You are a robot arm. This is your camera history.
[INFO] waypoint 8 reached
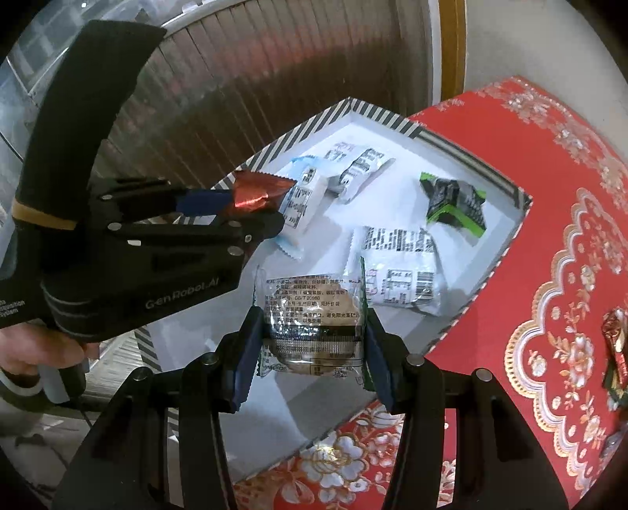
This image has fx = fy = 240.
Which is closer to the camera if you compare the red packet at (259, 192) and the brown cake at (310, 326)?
brown cake
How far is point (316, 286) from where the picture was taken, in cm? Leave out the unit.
11.4
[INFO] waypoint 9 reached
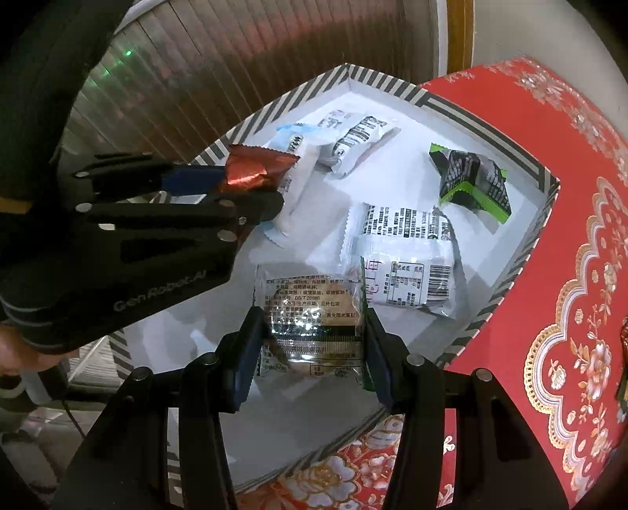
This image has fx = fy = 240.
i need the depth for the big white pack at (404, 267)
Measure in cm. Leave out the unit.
11.7
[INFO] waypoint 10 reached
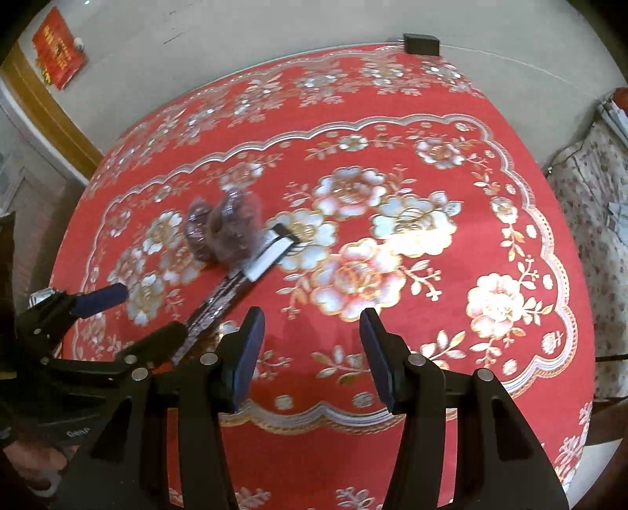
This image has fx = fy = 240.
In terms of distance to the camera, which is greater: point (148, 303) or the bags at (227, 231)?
point (148, 303)
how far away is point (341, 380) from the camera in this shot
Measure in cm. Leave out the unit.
13.6
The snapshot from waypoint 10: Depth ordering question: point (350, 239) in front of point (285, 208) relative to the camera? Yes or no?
yes
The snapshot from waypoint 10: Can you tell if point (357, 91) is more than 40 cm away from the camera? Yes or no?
no
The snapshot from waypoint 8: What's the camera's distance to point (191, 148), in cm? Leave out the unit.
32.4
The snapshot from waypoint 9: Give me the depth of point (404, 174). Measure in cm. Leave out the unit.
16.0
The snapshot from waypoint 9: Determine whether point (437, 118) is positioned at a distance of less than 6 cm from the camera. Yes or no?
no
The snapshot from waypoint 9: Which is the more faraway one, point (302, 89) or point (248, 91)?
point (248, 91)
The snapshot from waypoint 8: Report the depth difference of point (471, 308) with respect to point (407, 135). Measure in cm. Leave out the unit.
-6.3
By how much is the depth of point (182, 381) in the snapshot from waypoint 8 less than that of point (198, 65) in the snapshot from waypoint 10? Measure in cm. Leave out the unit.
32.1
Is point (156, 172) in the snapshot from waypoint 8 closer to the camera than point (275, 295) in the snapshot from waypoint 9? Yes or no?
no
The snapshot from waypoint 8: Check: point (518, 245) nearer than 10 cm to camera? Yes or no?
no
